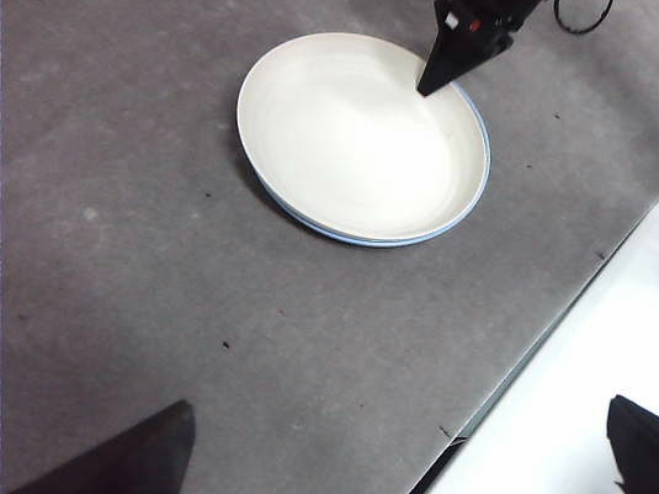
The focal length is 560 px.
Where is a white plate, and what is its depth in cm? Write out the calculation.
Position in the image: (376, 164)
Opposite edges: (256, 63), (463, 215)
Size in pixels = √((463 - 256)² + (215 - 63)²) = 257 px
True size ≈ 20.6 cm
Distance from the camera = focal length · true size / size in pixels = 560 · 20.6 / 257 = 44.9 cm
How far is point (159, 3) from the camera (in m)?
0.503
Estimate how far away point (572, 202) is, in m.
0.514
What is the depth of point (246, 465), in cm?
34.2
